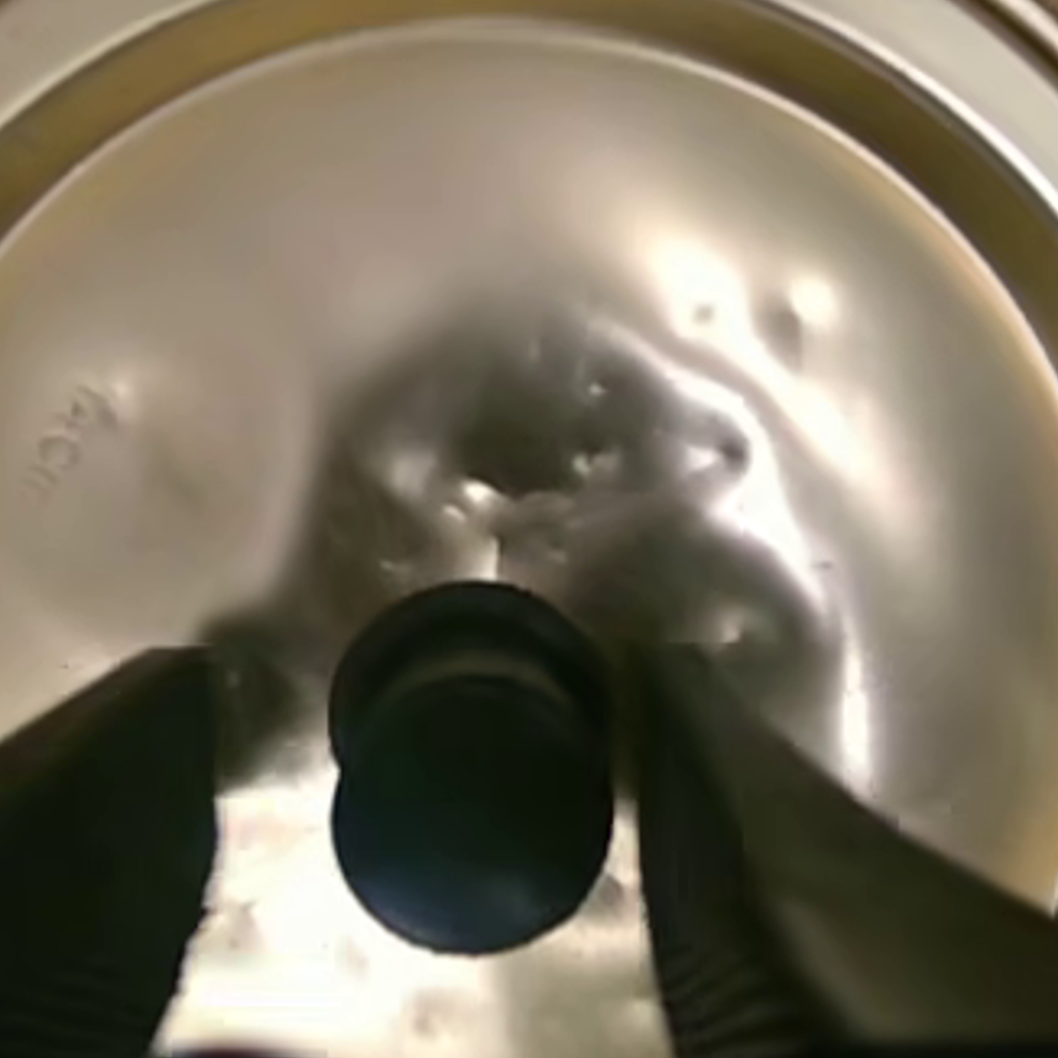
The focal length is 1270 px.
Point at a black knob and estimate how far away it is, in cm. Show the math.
Pixel: (465, 777)
Edge pixels: (339, 769), (615, 769)
Size in pixels = 615 - 339 = 276 px
Real size ≈ 2.1 cm
Distance from the camera = focal length * real size / size in pixels = 1270 * 2.1 / 276 = 9.7 cm
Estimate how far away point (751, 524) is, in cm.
12.5
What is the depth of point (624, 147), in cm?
12.5
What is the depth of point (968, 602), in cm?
12.8
